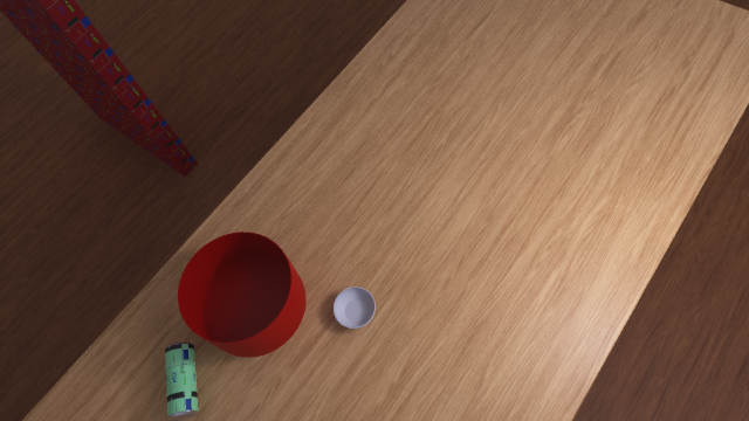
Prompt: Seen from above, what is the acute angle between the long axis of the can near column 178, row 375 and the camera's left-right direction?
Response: 77°.

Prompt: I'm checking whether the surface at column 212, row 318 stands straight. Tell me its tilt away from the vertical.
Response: 90°.

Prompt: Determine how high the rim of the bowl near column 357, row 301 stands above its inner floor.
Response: 1 inch.

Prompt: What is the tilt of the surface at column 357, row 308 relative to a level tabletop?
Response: 0°.

